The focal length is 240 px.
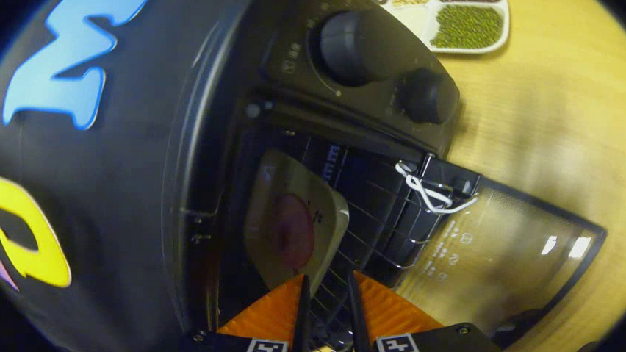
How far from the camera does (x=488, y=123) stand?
15.3 cm

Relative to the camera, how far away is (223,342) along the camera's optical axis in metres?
0.062

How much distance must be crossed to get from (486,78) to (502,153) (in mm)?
80

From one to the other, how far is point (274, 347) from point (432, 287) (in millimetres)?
178

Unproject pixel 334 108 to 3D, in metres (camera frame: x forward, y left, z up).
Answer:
(0.094, -0.009, 0.032)

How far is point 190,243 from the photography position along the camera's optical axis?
7.8 cm

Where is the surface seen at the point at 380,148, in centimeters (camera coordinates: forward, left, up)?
(12.8, -3.8, 1.7)

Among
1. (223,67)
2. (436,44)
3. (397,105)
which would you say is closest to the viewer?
(223,67)

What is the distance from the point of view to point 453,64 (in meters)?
0.175

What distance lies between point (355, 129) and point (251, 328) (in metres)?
0.116

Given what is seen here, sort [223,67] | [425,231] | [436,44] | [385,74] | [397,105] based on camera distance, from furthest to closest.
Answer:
[436,44] → [425,231] → [397,105] → [385,74] → [223,67]

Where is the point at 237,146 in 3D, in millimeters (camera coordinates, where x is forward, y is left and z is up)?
(78, 26, 12)

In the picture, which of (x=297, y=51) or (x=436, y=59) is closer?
(x=297, y=51)

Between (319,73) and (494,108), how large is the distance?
167 mm

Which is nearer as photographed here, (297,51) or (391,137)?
(297,51)

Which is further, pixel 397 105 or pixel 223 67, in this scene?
pixel 397 105

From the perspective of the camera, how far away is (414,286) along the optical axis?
19.2 cm

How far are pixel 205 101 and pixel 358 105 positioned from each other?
0.065 meters

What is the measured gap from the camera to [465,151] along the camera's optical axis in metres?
0.172

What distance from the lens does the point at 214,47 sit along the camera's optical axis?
0.063 m

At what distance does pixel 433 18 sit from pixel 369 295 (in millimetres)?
292

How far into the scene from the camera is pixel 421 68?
11.5cm

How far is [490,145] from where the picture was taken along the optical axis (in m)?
0.153
